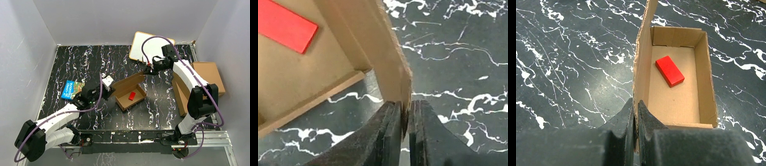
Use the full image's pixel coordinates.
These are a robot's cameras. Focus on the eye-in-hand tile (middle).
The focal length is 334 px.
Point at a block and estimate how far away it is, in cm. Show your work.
Location: (277, 22)
Endpoints: (269, 37), (285, 8)
Span in pixels = sqrt((285 - 269)^2 + (37 - 8)^2) = 33 px
Physical span ≈ 2.8 cm
Depth = focal length * physical span / span in pixels = 334 * 2.8 / 33 = 28.3 cm
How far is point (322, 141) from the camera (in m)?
0.292
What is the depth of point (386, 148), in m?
0.105
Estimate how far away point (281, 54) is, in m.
0.284
